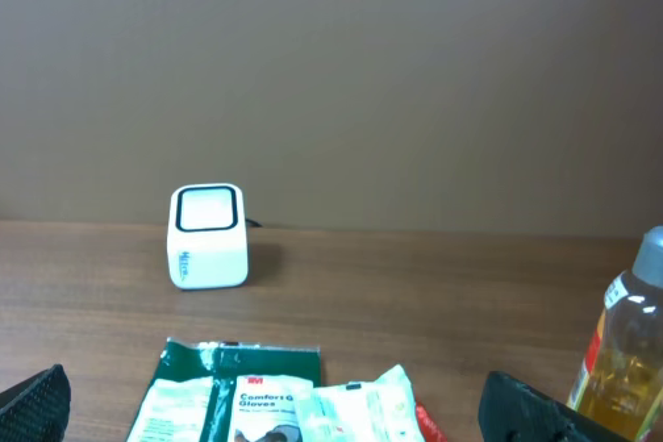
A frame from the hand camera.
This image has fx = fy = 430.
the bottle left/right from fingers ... right by 0.201 m
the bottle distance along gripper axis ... 0.115 m
